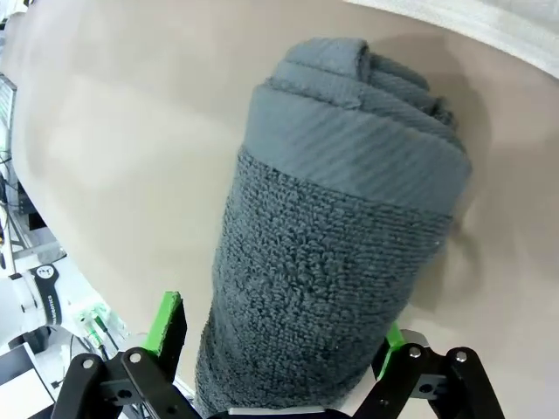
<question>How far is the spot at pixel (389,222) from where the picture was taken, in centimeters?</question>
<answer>Approx. 8.0 cm</answer>
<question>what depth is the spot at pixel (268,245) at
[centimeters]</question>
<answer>Approx. 8.7 cm</answer>
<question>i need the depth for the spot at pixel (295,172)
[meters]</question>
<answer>Approx. 0.082 m</answer>
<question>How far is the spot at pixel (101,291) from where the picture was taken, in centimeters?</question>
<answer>Approx. 30.7 cm</answer>
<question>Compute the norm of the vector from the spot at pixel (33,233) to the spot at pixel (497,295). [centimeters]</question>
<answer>Approx. 221.3 cm</answer>
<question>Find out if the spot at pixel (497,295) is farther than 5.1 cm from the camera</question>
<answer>Yes</answer>
